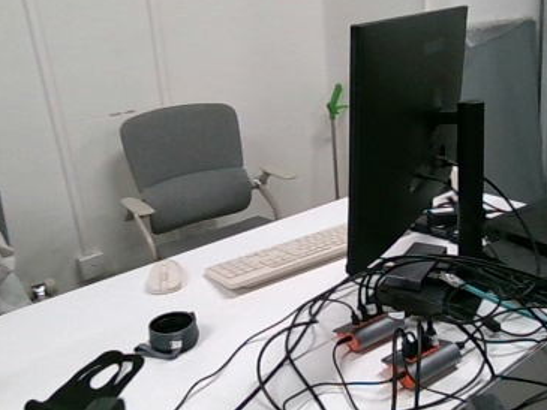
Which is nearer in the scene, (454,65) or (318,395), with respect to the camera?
(318,395)

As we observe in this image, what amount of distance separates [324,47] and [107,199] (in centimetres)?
117.3

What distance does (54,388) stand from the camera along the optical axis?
847 mm

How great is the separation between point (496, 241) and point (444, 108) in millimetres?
282

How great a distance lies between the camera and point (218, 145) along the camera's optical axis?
2247mm

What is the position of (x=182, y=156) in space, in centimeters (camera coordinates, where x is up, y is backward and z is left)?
(17.7, -217.1, 32.8)

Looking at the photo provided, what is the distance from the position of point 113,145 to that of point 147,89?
25.0 cm

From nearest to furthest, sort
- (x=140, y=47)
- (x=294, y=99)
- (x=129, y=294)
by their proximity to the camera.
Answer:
(x=129, y=294), (x=140, y=47), (x=294, y=99)

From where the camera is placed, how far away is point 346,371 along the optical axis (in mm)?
799

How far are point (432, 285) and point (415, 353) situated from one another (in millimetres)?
171

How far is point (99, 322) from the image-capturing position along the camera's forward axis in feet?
3.318

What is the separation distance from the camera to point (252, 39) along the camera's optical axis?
2.442 m

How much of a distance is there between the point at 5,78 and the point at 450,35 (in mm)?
1559

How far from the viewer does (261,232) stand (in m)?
1.316

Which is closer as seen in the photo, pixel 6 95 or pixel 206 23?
pixel 6 95

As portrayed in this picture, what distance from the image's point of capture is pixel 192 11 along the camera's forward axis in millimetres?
2274

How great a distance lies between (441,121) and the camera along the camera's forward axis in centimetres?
90.8

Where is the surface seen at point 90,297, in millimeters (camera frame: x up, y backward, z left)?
(-170, -1107, 334)

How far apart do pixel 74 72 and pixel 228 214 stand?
73.6cm

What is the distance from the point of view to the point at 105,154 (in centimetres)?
222.5

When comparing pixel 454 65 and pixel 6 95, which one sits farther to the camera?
pixel 6 95

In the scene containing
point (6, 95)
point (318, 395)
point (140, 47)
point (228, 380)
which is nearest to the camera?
point (318, 395)

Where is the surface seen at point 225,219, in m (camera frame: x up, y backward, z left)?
(-0.057, -2.356, 0.186)
